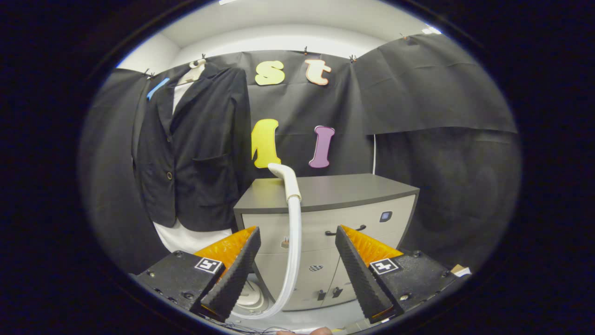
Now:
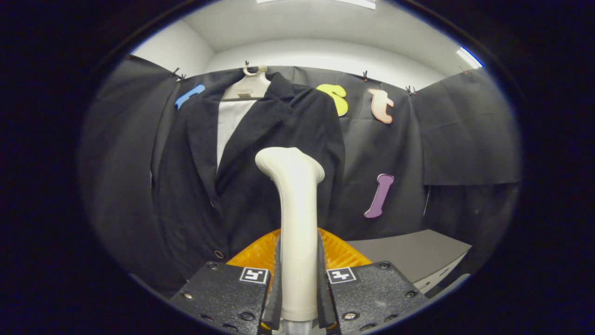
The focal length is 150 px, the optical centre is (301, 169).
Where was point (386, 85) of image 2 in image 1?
[325, 56]
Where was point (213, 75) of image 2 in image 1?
[175, 68]
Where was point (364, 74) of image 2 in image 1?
[305, 49]
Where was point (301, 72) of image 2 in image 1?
[247, 55]
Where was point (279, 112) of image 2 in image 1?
[203, 86]
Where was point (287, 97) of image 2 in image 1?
[211, 76]
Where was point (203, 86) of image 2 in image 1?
[168, 78]
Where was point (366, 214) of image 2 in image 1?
[311, 163]
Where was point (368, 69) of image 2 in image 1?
[309, 44]
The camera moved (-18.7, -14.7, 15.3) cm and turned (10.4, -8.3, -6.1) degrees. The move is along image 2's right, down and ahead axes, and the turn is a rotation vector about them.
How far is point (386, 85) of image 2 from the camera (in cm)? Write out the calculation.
Same point in image 1: (325, 56)
Lens distortion: too large to triangulate
Depth ≈ 77.0 cm
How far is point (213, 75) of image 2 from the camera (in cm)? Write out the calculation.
Same point in image 1: (175, 68)
Lens distortion: too large to triangulate
Depth ≈ 70.1 cm
